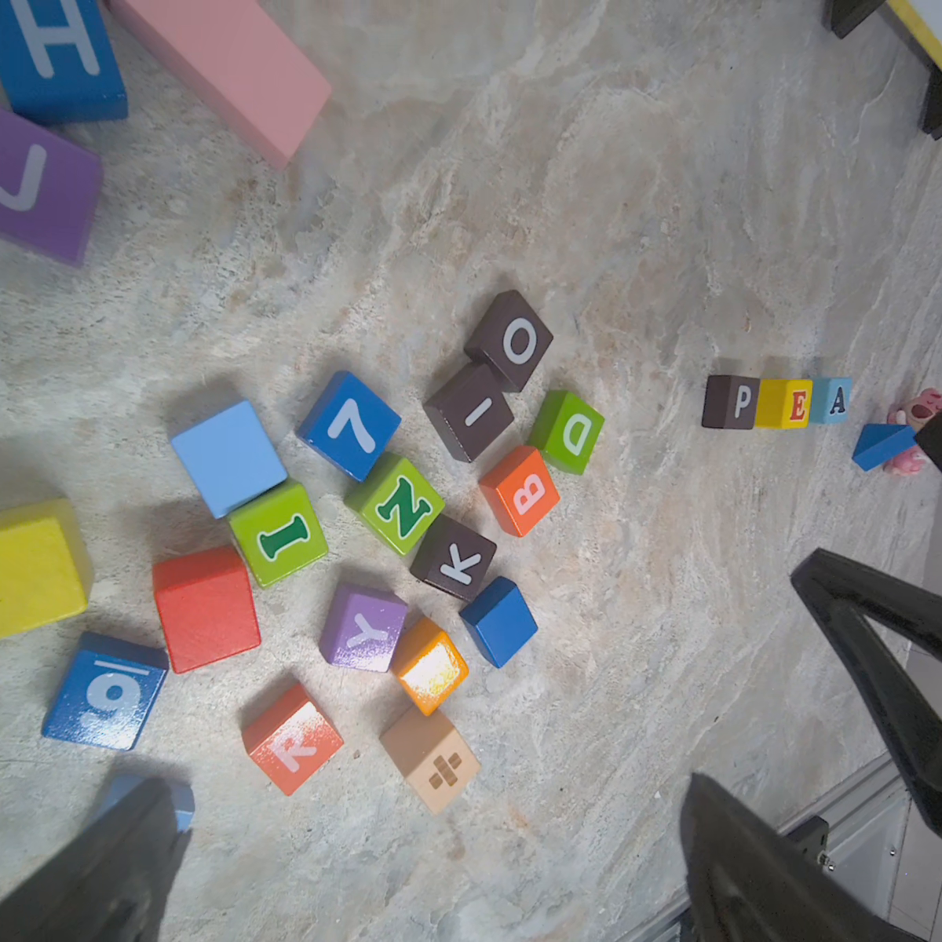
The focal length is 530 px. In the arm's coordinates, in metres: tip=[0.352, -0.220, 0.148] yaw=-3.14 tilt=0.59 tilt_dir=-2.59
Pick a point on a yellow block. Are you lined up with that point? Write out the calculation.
Yellow block: at (11, 560)
Spot straight below the gripper: (274, 592)
Offset right in the image ≈ -0.073 m
Offset up in the image ≈ 0.025 m
Image right, in the arm's axes = (cos(yaw), sin(yaw)) = (cos(-3.14), sin(-3.14)) = (-1.000, -0.002)
Image up, in the arm's axes = (-sin(yaw), cos(yaw)) = (0.002, -1.000)
Move = offset right × image right + offset up × image up = -0.073 × (-1.000, -0.002) + 0.025 × (0.002, -1.000) = (0.073, -0.025) m
Target = tip + move = (0.352, -0.220) + (0.073, -0.025) = (0.425, -0.245) m
Length of the move = √(0.073² + (-0.025)²) = 0.077 m
Lined up (within 0.02 m)? 0.077 ≥ 0.02, so no
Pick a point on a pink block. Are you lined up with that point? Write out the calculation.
Pink block: at (215, 41)
Spot straight below the gripper: (274, 592)
Offset right in the image ≈ -0.010 m
Offset up in the image ≈ 0.164 m
Image right, in the arm's axes = (cos(yaw), sin(yaw)) = (cos(-3.14), sin(-3.14)) = (-1.000, -0.002)
Image up, in the arm's axes = (-sin(yaw), cos(yaw)) = (0.002, -1.000)
Move = offset right × image right + offset up × image up = -0.010 × (-1.000, -0.002) + 0.164 × (0.002, -1.000) = (0.010, -0.164) m
Target = tip + move = (0.352, -0.220) + (0.010, -0.164) = (0.362, -0.384) m
Length of the move = √(0.010² + (-0.164)²) = 0.164 m
Lined up (within 0.02 m)? 0.164 ≥ 0.02, so no
